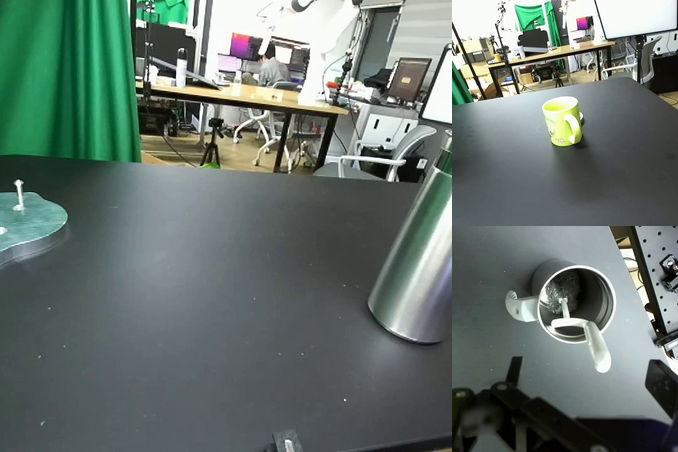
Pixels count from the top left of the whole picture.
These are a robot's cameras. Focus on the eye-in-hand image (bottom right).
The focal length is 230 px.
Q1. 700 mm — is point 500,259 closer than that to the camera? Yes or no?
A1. Yes

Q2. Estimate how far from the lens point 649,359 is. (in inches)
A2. 21.8 in

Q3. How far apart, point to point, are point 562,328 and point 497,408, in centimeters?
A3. 19.2 cm

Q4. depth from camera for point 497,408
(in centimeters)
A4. 10.7 cm

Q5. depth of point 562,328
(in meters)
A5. 0.292 m

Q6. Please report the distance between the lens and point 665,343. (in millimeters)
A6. 515 mm

